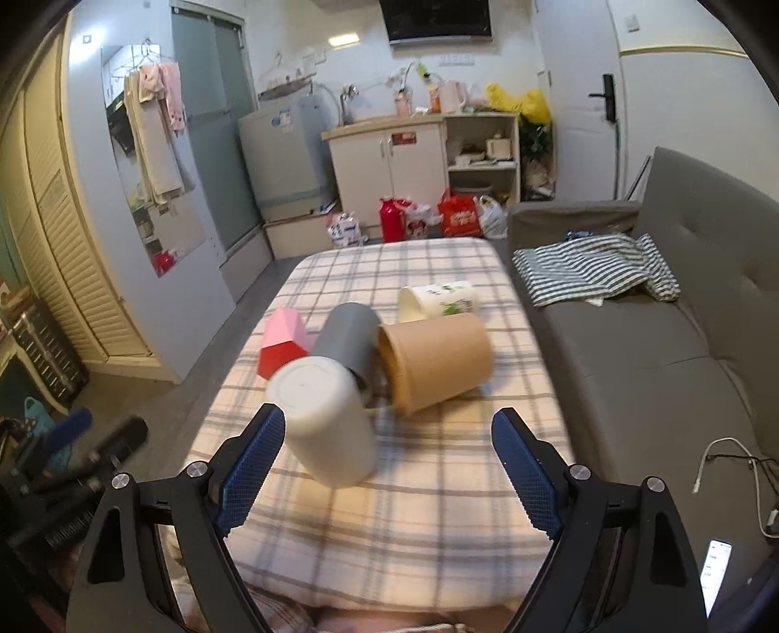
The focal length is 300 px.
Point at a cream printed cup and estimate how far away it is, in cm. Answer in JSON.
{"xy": [440, 300], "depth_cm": 32.7}
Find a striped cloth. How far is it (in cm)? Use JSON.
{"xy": [593, 272], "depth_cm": 70.7}
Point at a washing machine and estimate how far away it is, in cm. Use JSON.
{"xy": [287, 151], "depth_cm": 154.3}
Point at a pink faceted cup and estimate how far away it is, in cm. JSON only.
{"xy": [285, 341], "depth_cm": 30.5}
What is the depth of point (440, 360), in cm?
24.2
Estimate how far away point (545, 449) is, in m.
0.078
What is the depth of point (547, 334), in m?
0.676
